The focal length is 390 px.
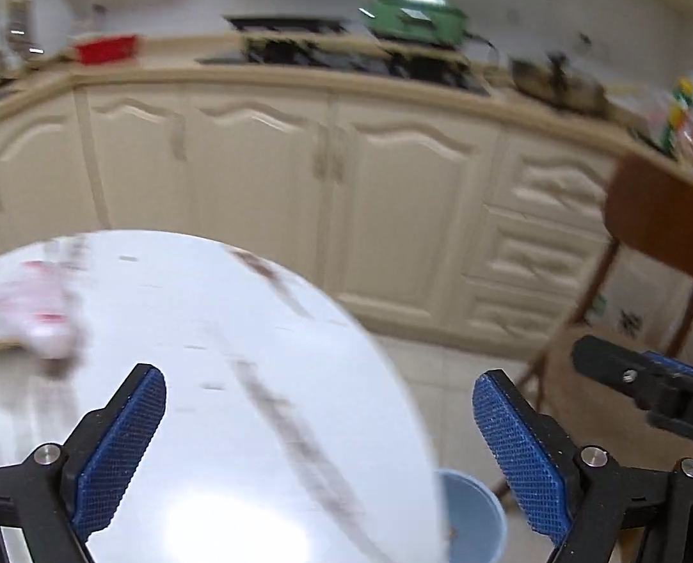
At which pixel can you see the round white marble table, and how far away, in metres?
(189, 326), 0.324 metres

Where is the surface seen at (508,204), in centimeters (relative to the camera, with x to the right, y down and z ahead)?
(44.9, -20.8, 105.4)

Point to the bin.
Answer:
(473,531)

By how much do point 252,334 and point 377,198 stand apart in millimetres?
853

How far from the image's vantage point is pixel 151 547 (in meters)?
0.180

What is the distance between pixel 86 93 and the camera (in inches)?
40.11

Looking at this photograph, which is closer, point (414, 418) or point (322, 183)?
point (414, 418)

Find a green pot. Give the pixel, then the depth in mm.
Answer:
[419, 19], 884 mm

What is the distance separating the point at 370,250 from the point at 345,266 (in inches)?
3.96

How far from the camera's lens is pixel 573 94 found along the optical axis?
93.7 centimetres

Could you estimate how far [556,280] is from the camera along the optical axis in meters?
1.169

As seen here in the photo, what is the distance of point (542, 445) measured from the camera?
0.082 m

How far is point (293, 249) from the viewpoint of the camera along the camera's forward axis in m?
1.275

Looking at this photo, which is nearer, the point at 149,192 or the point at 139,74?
the point at 139,74

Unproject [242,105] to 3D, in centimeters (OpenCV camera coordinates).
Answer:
(-27.7, -47.4, 100.6)

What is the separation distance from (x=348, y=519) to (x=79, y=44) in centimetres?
164.5

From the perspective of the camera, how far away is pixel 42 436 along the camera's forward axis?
21.7 centimetres

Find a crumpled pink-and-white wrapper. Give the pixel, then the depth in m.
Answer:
(9, 313), 0.299 m

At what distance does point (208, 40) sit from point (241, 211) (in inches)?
30.03

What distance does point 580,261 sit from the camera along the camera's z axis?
1111 mm

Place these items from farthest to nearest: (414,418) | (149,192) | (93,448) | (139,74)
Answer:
1. (149,192)
2. (139,74)
3. (414,418)
4. (93,448)
